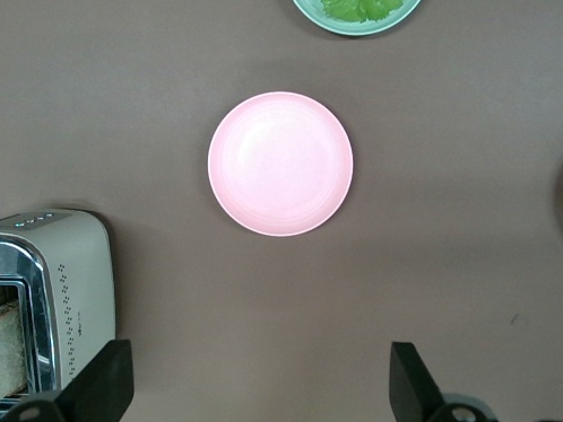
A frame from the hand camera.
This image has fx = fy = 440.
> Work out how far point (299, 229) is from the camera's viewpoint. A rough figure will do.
62 centimeters
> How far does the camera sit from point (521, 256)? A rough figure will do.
63 centimeters
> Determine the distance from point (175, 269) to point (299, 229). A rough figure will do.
20 centimeters
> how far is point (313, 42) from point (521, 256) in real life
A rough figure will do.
43 centimeters
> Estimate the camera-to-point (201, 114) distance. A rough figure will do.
62 centimeters
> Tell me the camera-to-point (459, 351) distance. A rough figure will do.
66 centimeters
